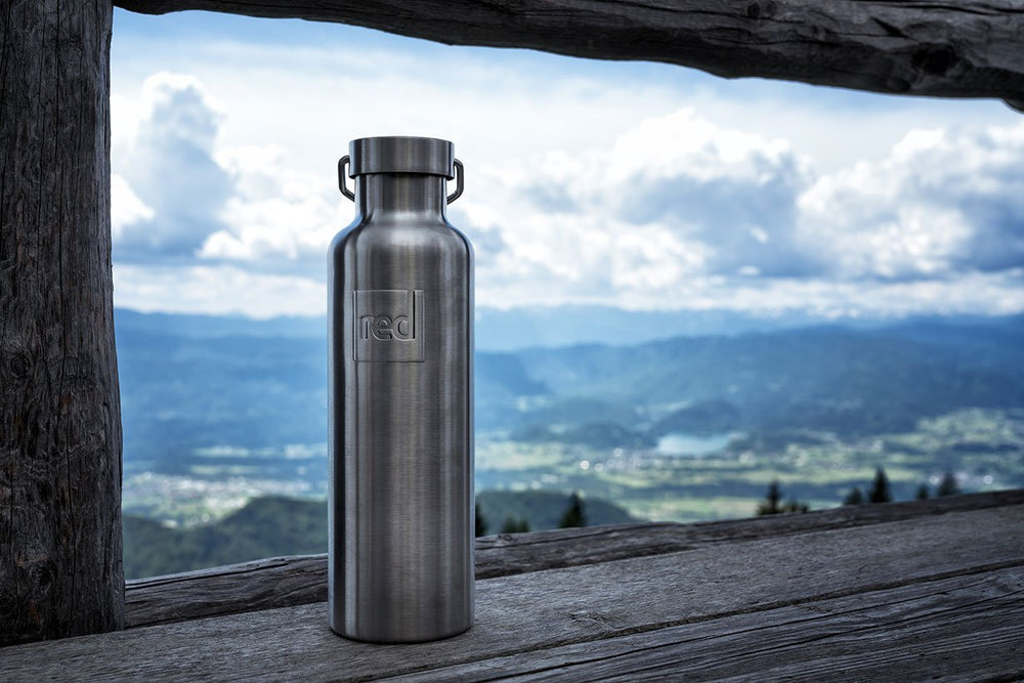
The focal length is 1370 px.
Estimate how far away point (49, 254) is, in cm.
74.7
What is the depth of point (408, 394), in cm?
70.8
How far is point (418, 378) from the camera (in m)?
0.709
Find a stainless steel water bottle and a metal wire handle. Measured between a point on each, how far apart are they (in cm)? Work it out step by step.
Stainless steel water bottle: pixel (401, 399), depth ~ 70.8 cm
Metal wire handle: pixel (450, 198), depth ~ 75.2 cm
Gap across the image ~ 11.2 cm
Depth gap = 75.2 - 70.8 = 4.4 cm
Distance = sqrt(gap across the image**2 + depth gap**2) = sqrt(11.2**2 + 4.4**2) = 12.0 cm
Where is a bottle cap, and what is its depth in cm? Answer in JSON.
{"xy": [401, 156], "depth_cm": 71.6}
